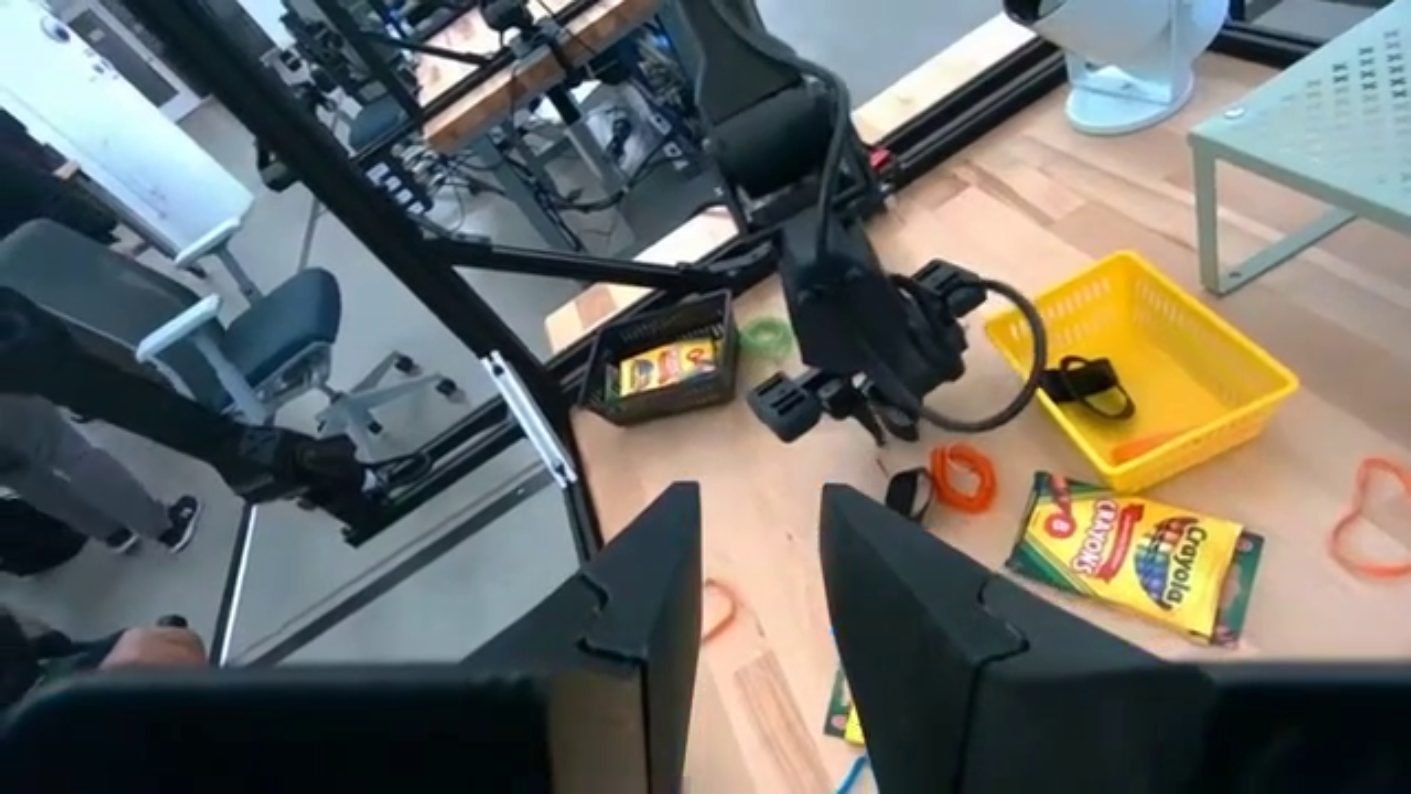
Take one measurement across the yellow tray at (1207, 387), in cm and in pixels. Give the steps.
Physical size ~ 15.3 cm
Edges: (1041, 294), (1224, 449)
Size in the image = sqrt((1224 - 1041)**2 + (449 - 294)**2) = 240 px
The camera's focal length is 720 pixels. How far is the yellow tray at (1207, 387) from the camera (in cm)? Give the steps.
Depth = focal length * physical size / size in the image = 720 * 15.3 / 240 = 45.9 cm
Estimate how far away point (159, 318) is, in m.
2.117
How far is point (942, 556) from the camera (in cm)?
8.0
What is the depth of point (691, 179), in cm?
238.0
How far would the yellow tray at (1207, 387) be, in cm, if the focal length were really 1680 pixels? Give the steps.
Depth = focal length * physical size / size in the image = 1680 * 15.3 / 240 = 107.1 cm
